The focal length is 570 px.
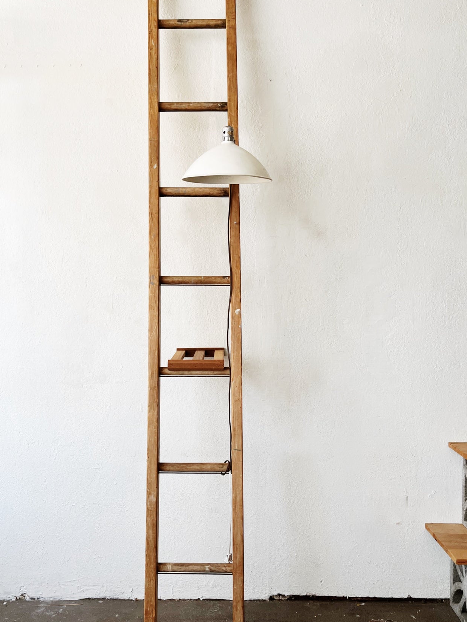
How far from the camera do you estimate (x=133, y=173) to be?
102 inches

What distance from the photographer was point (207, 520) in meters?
2.62

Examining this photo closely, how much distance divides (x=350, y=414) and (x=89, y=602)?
4.88ft

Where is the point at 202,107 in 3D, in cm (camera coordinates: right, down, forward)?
(-12, -83, 235)

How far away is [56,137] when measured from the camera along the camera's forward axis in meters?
2.59

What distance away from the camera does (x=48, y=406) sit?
104 inches

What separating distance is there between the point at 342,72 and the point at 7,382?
205 centimetres

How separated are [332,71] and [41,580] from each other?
2.67 metres

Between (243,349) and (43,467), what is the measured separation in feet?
3.55

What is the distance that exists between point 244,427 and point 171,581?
801mm

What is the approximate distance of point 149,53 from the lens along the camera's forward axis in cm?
237

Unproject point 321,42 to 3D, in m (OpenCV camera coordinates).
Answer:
(0.39, -1.17, 2.55)

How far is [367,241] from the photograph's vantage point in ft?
8.46

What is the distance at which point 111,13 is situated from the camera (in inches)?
101

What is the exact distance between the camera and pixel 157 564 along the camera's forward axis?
2154 millimetres

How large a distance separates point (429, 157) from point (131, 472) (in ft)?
6.39

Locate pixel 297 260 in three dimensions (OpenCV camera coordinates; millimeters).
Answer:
(287, -226, 2584)

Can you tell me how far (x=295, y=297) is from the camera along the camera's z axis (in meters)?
2.59
